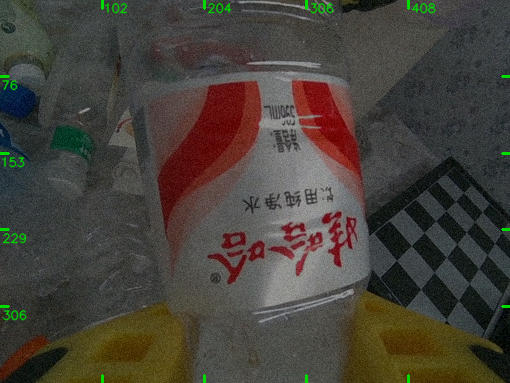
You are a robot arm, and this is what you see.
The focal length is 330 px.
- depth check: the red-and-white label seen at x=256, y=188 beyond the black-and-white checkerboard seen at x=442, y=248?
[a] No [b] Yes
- [a]
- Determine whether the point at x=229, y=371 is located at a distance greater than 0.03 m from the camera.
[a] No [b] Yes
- [b]
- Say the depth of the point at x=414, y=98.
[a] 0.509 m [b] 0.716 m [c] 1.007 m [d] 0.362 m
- [b]
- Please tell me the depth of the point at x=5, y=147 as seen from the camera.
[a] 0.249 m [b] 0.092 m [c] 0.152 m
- [a]
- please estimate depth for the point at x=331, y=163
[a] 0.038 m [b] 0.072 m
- [b]
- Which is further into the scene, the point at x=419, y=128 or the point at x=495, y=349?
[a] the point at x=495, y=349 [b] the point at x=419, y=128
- [b]
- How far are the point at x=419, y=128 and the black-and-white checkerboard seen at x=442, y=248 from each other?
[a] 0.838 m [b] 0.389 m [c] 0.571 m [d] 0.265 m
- [b]
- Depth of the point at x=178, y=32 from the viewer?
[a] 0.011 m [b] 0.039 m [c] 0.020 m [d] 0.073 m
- [d]
